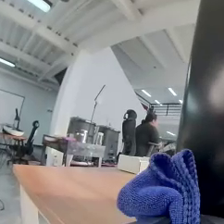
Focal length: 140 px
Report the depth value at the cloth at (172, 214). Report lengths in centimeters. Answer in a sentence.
The camera is 7 cm from the cloth at (172, 214).
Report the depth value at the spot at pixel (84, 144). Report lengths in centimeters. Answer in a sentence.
The camera is 180 cm from the spot at pixel (84, 144).
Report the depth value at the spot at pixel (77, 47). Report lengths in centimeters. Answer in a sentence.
The camera is 344 cm from the spot at pixel (77, 47).
